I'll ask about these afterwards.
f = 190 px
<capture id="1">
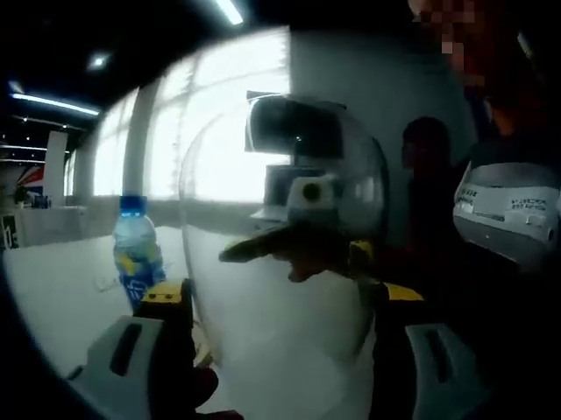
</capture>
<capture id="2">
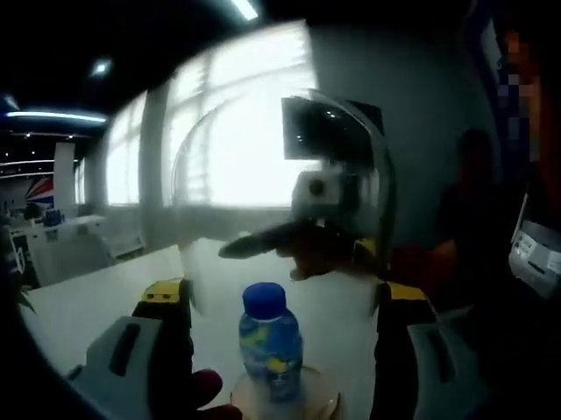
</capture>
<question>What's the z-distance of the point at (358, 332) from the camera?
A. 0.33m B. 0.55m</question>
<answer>A</answer>
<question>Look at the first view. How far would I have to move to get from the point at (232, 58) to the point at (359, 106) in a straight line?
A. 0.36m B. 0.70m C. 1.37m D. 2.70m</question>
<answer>C</answer>
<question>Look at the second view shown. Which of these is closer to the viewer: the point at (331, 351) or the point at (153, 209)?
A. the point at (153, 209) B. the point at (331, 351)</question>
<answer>B</answer>
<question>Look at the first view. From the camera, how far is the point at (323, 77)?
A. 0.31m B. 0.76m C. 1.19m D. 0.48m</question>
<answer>C</answer>
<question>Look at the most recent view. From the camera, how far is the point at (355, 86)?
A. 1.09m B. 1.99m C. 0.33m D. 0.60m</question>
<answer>A</answer>
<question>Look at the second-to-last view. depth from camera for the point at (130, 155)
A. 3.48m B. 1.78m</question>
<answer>B</answer>
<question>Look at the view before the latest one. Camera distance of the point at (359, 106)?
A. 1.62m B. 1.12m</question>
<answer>B</answer>
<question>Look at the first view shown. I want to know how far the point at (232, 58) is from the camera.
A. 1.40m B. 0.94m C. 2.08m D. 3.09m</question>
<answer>A</answer>
